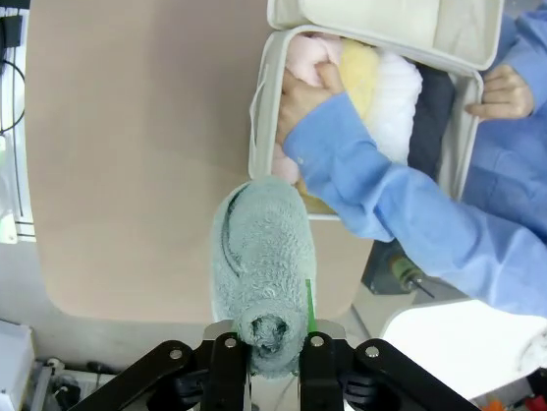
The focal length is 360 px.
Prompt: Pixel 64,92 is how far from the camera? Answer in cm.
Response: I'd say 42.1 cm.

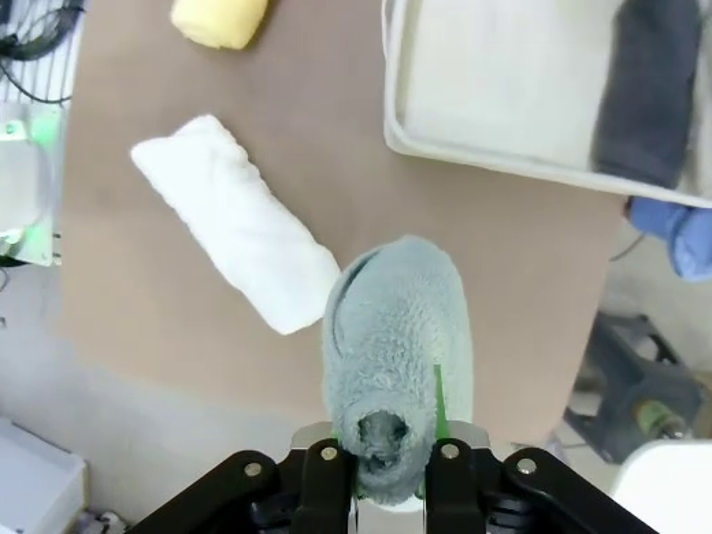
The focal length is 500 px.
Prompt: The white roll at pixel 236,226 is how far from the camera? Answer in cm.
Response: I'd say 41.1 cm.

